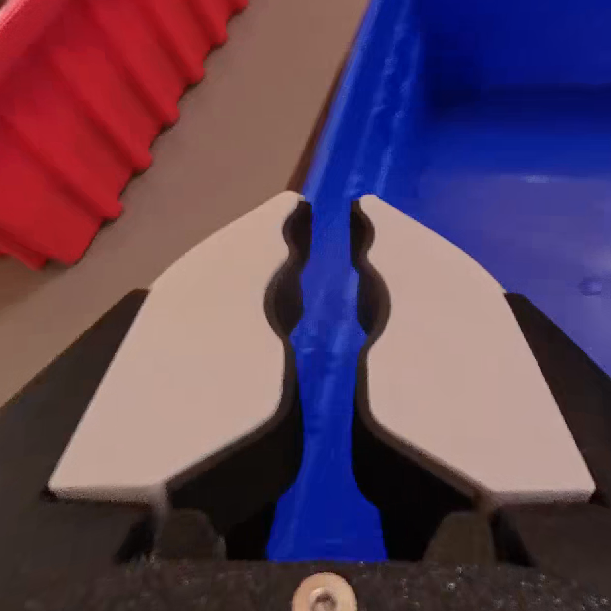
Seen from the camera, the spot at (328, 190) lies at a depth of 19.9 centimeters.
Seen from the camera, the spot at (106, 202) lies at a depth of 26.8 centimeters.
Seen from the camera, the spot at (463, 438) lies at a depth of 7.1 centimeters.
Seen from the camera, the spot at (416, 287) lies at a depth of 9.5 centimeters.
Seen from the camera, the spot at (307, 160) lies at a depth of 26.0 centimeters.
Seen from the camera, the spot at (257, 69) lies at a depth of 29.3 centimeters.
